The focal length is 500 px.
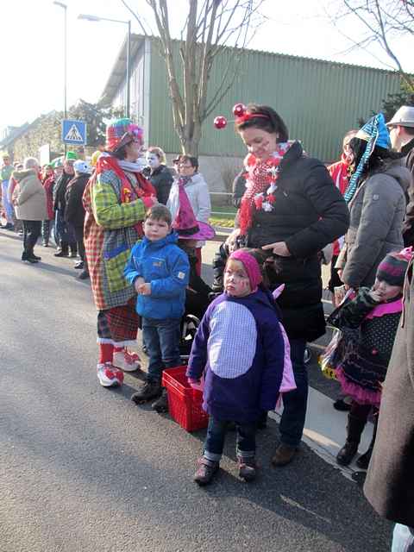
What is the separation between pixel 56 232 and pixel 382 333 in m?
9.53

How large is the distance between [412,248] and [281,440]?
56.2 inches

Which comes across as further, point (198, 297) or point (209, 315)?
point (198, 297)

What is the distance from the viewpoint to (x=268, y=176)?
3.04 metres

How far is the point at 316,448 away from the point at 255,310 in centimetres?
115

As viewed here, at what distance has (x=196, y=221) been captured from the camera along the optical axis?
17.8 ft

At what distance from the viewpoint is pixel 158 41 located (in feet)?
42.3

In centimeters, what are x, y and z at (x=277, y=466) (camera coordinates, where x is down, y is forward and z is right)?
(117, 311, 43)

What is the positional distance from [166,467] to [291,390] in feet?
2.96

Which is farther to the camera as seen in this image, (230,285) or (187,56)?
(187,56)

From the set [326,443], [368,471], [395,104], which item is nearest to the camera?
[368,471]

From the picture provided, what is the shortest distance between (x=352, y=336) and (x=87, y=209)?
2418 mm

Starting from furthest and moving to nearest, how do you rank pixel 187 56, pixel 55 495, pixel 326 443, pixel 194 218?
1. pixel 187 56
2. pixel 194 218
3. pixel 326 443
4. pixel 55 495

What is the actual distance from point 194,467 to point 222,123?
4.50m

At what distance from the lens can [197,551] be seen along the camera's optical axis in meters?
2.37

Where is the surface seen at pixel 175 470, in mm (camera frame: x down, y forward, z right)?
(1170, 3035, -189)

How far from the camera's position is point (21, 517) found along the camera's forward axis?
2592 millimetres

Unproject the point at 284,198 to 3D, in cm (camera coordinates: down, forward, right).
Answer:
(-45, 296, 45)

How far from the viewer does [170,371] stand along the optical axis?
371cm

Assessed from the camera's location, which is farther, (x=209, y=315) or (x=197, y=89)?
(x=197, y=89)

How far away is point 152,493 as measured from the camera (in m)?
2.80

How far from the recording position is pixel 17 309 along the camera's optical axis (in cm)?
653

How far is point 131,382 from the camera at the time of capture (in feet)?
14.2
